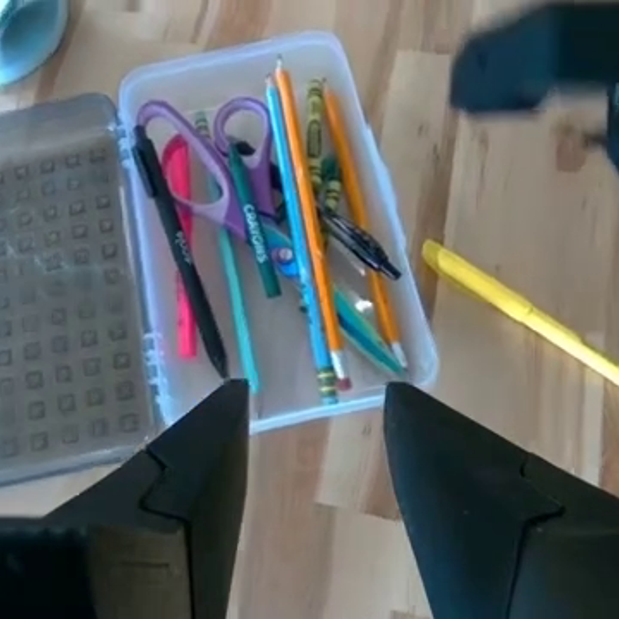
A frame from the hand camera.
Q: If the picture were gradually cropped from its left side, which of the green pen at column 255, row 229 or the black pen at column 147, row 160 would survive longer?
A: the green pen
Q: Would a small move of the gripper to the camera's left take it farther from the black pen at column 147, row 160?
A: no
